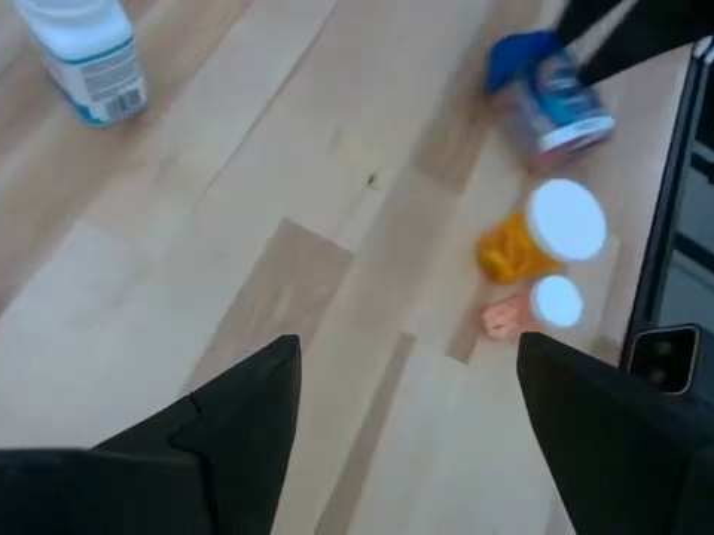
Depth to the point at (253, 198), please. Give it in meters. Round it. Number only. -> 0.27
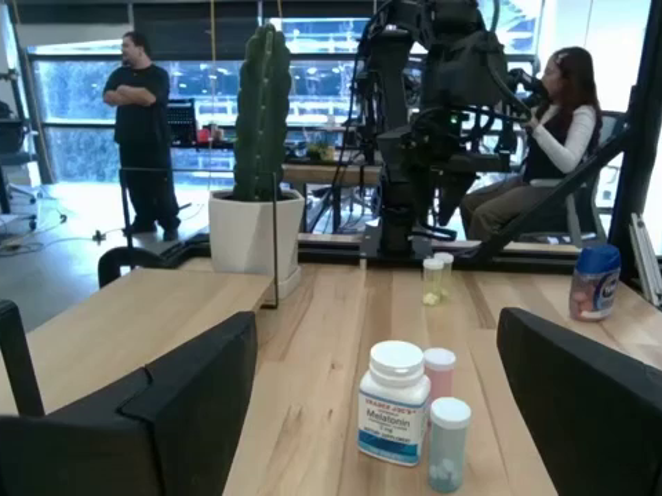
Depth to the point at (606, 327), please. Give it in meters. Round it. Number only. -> 0.55
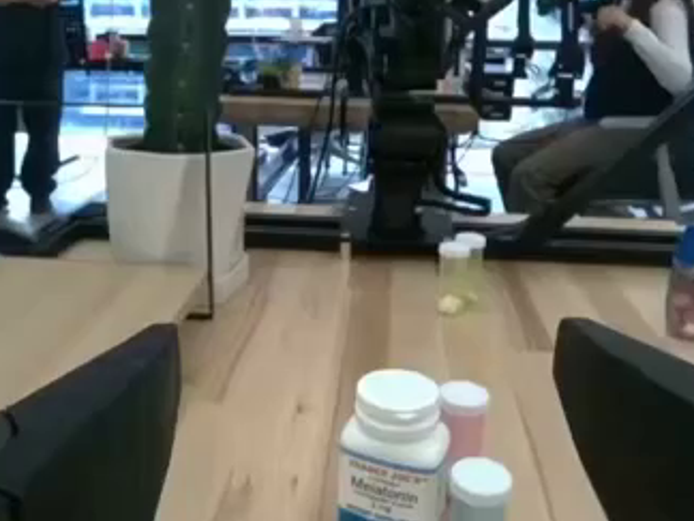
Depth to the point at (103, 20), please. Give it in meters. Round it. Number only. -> 4.26
